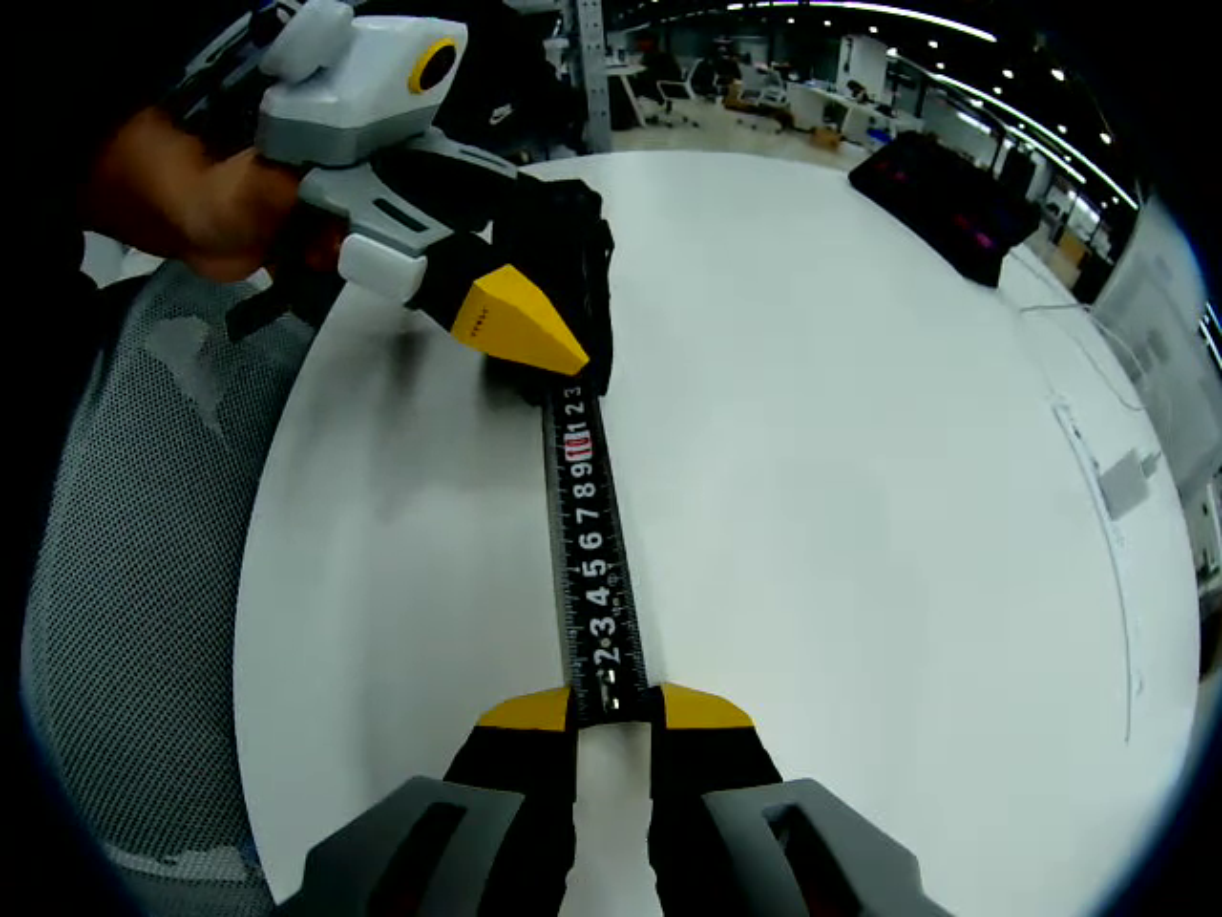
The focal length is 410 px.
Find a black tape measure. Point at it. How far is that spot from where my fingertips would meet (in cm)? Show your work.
Where the fingertips would meet: pixel (628, 670), depth ≈ 12.5 cm
Black tape measure: pixel (600, 631), depth ≈ 11.4 cm
Forward = object depth − fingertip depth = 11.4 − 12.5 = -1.1 cm
Right of the fingertips ≈ -0.9 cm
Down from the fingertips ≈ -1.9 cm
Total distance = √(forward² + right² + down²) = √((-1.1)² + (-0.9)² + (-1.9)²) = 2.4 cm
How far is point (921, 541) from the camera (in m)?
0.142
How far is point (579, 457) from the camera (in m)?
0.140
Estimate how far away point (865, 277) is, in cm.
22.3
